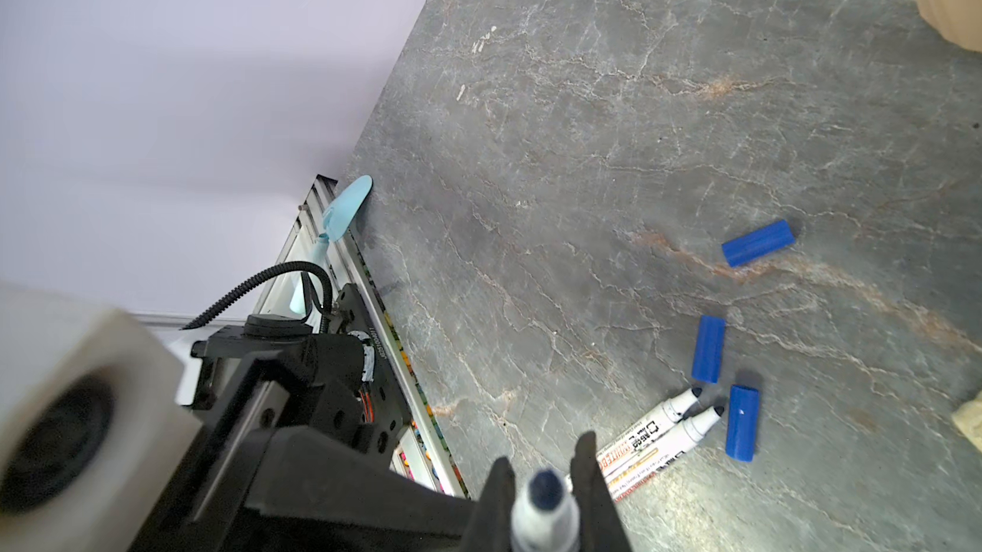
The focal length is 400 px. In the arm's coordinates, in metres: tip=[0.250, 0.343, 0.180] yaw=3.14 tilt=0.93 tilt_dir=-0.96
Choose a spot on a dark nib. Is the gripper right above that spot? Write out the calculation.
Dark nib: at (544, 491)
Where the gripper would land: (714, 411)
Error right in the picture ≈ 0.024 m, after correcting for the viewing angle (in raw pixels, the point is left of the landing spot)
Error up in the picture ≈ 0.008 m, after correcting for the viewing angle (in raw pixels, the point is below the landing spot)
Picture right, in the arm's axes = (cos(yaw), sin(yaw)) = (cos(3.14), sin(3.14)) = (-1.000, 0.002)
Picture up, in the arm's axes = (-sin(yaw), cos(yaw)) = (-0.002, -1.000)
Move = error right × picture right + error up × picture up = 0.024 × (-1.000, 0.002) + 0.008 × (-0.002, -1.000) = (-0.024, -0.008) m
Goal = tip + move = (0.250, 0.343) + (-0.024, -0.008) = (0.226, 0.335) m
Length of the move = √((-0.024)² + (-0.008)²) = 0.025 m
Lined up (within 0.02 m)? 0.025 ≥ 0.02, so no
